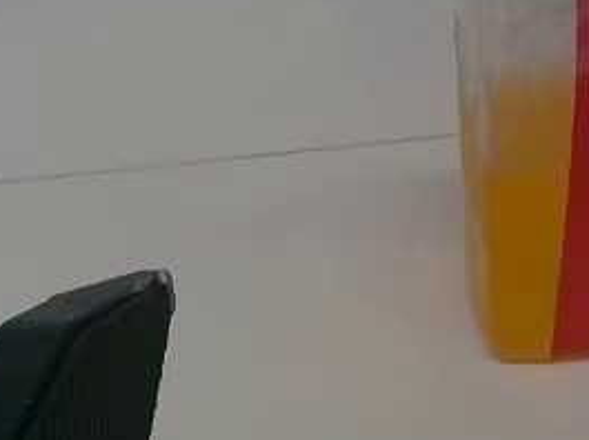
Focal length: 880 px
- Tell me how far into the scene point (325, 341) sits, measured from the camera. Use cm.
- 22.4 centimetres.
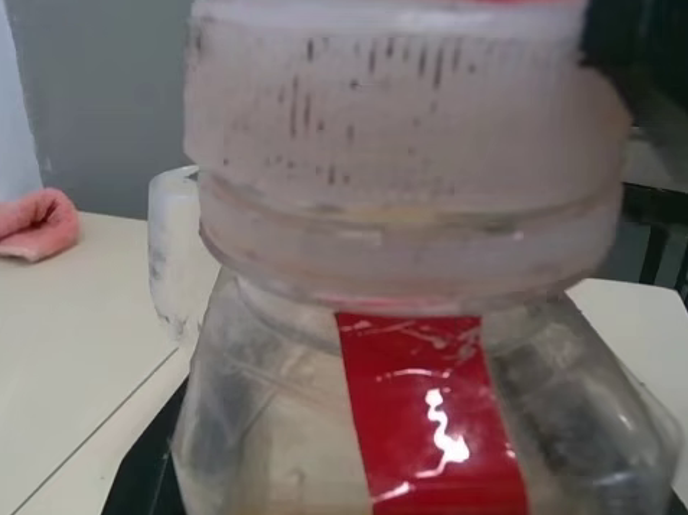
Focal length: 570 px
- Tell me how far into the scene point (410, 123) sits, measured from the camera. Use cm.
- 5.8 centimetres.
